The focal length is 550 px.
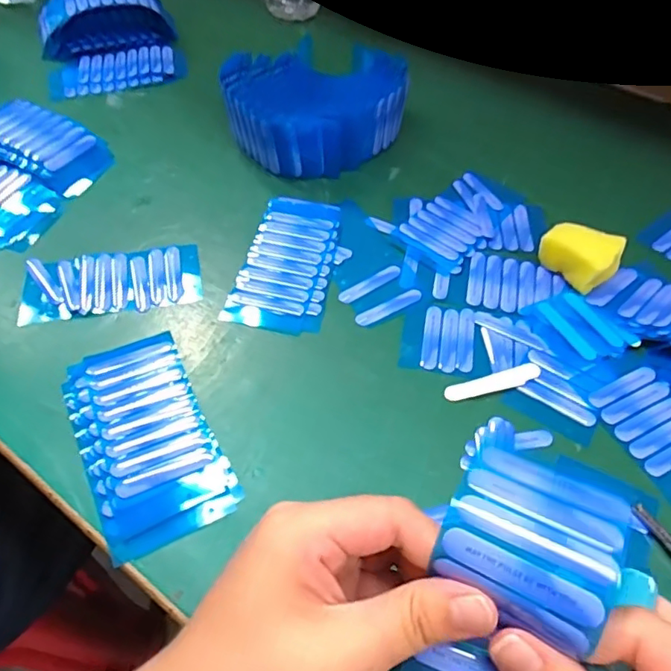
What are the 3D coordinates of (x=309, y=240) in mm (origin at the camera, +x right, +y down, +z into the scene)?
(-20, -71, 408)

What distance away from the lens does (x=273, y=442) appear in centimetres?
31.6

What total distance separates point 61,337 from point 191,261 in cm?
10.1

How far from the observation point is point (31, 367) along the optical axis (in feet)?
1.131

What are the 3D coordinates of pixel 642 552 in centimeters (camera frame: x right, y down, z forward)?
(15.8, 11.2, 28.1)

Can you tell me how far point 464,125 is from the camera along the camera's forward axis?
0.663 meters

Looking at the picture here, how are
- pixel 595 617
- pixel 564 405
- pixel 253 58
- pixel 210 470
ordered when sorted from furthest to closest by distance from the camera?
1. pixel 253 58
2. pixel 564 405
3. pixel 210 470
4. pixel 595 617

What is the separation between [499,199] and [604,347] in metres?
0.155

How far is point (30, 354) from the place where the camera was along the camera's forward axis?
350 mm

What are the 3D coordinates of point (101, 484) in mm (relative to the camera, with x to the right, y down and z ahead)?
(-125, 79, 290)

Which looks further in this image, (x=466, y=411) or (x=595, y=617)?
(x=466, y=411)

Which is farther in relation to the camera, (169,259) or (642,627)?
(169,259)

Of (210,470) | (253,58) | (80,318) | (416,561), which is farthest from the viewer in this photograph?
(253,58)

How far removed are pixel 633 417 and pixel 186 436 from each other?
26.3 cm

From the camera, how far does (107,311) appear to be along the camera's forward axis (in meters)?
0.372

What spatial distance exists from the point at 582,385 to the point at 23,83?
62.6 cm

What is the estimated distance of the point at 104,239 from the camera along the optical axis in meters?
0.415

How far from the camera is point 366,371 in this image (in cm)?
34.4

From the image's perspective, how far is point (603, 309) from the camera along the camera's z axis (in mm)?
372

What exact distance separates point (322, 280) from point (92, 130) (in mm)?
258

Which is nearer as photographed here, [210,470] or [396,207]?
[210,470]

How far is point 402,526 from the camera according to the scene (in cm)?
18.9

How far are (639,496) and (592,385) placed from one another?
6.9 centimetres
